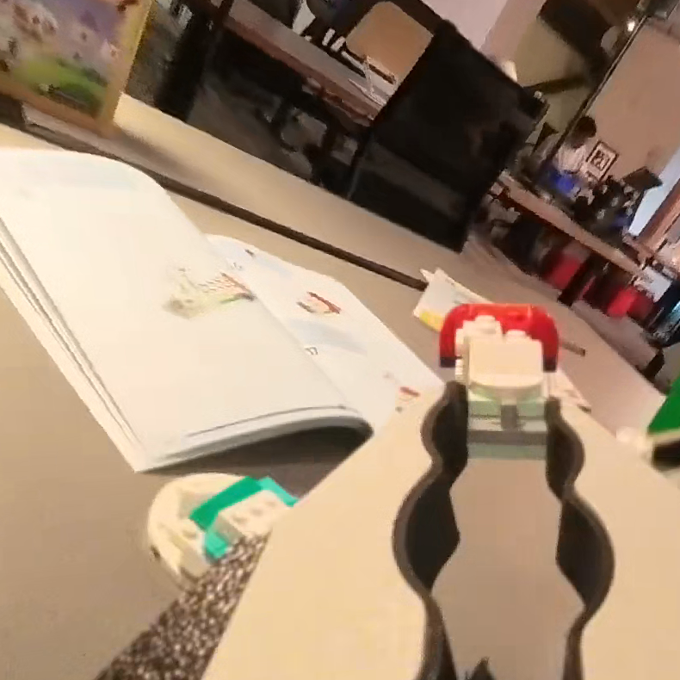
[request] What depth would a depth sensor at the camera report for the point at [259, 516]? In cm, please. Just the number.
[reply] 22
[request] What depth would a depth sensor at the camera report for the point at [321, 31]? In cm, please. Just the number.
[reply] 492
[request] What depth would a depth sensor at the camera report for the point at [396, 423]? In cm, please. Just the number.
[reply] 12
[request] What depth would a depth sensor at the camera report for the point at [462, 485]? In cm, please. Just the number.
[reply] 35
[request] What depth would a depth sensor at the camera report for the point at [417, 248]? In cm, please. Just the number.
[reply] 75
[request] What depth would a depth sensor at the camera report for the point at [344, 554]? In cm, please. Just the number.
[reply] 9
[request] how far is it the point at [462, 485] to the point at [344, 554]
In cm, please. Just the number.
[reply] 27
[request] Estimate the distance from the camera to the point at [180, 429]. In cm, please. Just the number.
[reply] 26
